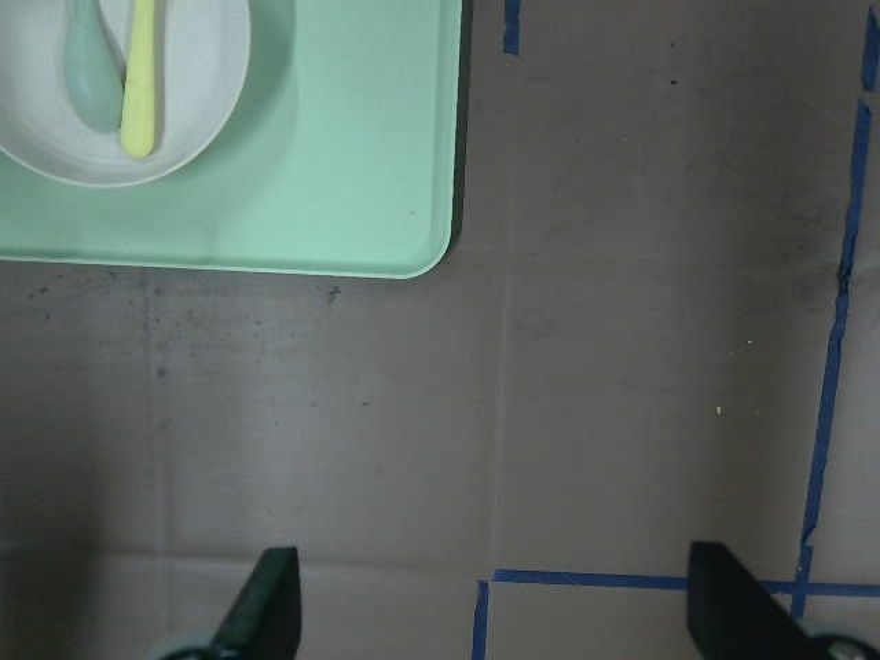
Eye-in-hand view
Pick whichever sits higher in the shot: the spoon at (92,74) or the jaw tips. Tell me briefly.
The spoon at (92,74) is higher in the shot.

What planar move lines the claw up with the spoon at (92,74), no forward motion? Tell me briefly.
Adjust 24.5 cm to the left and 19.9 cm up.

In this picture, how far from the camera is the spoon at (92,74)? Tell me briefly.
It's about 41.9 cm away.

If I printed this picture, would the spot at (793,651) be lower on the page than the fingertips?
Yes.

